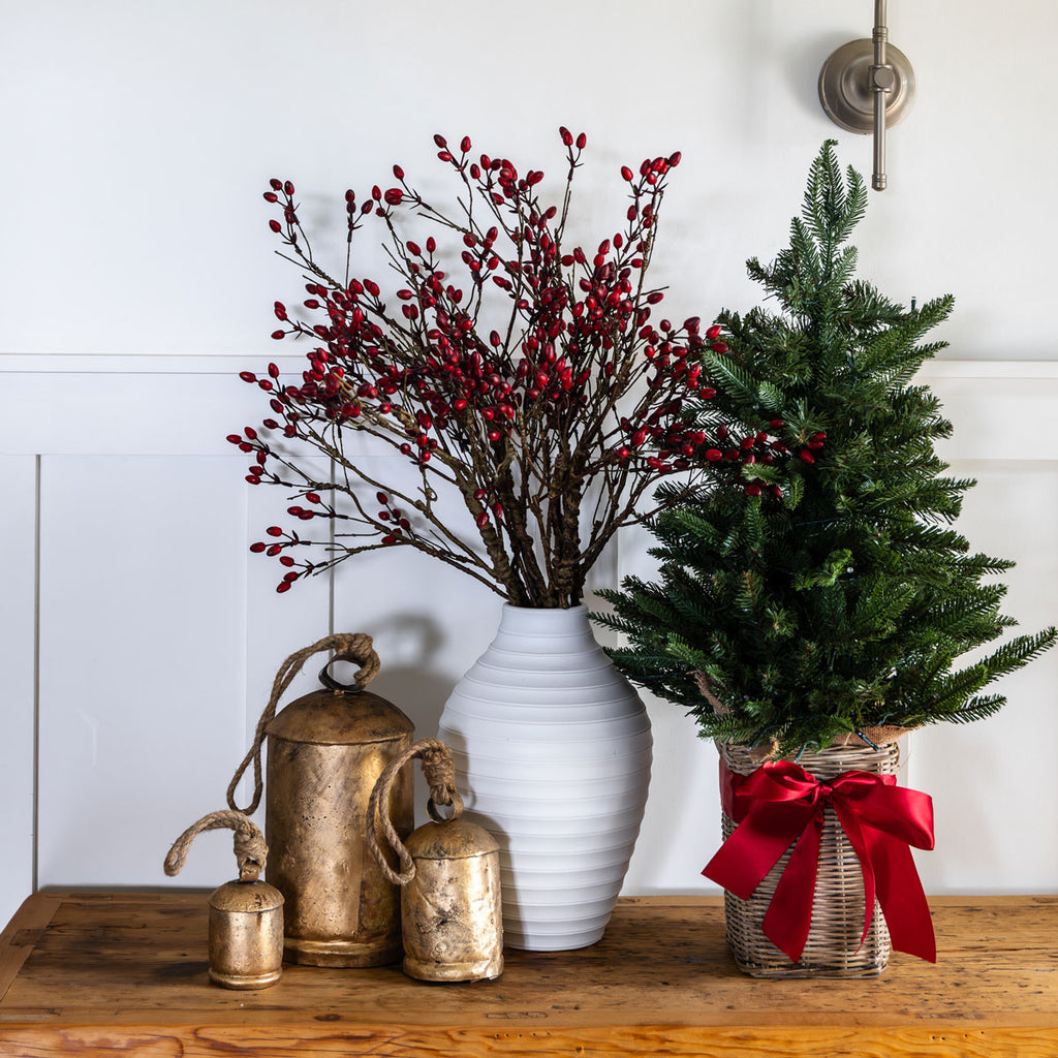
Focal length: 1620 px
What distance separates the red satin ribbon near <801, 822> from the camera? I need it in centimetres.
136.4 cm
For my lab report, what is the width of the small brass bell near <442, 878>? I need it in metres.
0.090 m
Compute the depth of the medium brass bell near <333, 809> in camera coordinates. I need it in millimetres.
1418 mm
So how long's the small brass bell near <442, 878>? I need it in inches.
8.1 in
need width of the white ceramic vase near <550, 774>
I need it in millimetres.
169 mm
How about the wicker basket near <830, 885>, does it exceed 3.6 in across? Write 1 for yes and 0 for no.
1
